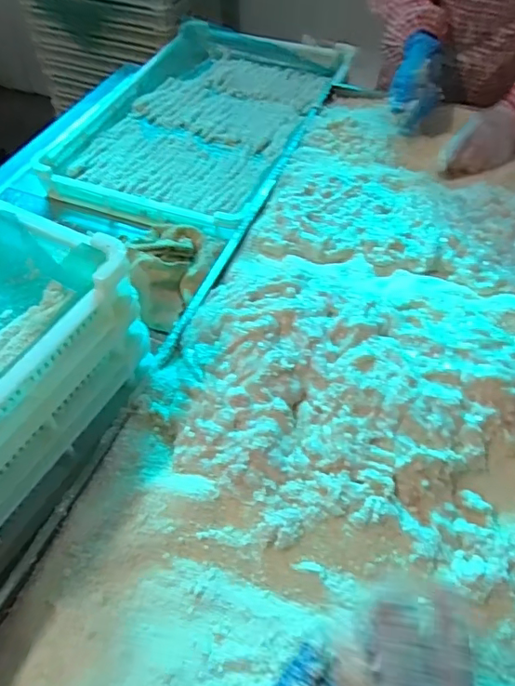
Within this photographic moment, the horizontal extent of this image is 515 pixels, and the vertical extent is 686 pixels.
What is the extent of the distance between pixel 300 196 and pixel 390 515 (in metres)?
0.46

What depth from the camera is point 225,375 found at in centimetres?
57.9

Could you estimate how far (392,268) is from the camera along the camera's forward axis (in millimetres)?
669

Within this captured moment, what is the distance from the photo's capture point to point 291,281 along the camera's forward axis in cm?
64.9

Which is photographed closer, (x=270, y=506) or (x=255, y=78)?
(x=270, y=506)

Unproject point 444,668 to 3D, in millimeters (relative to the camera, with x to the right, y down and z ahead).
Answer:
(109, 190, 313)

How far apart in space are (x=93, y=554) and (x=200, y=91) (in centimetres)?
92.7

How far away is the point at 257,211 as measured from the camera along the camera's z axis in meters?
0.77

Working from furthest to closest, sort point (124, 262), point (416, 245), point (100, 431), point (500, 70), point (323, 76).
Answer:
point (323, 76)
point (500, 70)
point (416, 245)
point (100, 431)
point (124, 262)

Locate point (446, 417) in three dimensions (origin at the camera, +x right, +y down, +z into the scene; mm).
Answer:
(185, 73, 524)

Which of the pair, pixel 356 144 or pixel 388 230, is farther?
pixel 356 144

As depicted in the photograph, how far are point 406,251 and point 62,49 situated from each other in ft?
6.17

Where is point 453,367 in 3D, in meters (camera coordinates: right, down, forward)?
(0.200, 0.025, 0.548)

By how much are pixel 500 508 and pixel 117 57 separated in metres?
2.04

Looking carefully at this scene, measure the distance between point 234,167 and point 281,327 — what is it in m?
0.45

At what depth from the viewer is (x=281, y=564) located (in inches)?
19.59

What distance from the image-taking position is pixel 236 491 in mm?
519

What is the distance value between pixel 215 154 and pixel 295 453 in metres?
0.62

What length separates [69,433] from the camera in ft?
1.68

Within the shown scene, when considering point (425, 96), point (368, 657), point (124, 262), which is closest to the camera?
point (368, 657)

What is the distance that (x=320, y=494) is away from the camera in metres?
0.51

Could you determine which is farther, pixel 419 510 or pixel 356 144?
pixel 356 144

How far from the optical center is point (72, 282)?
1.629 ft
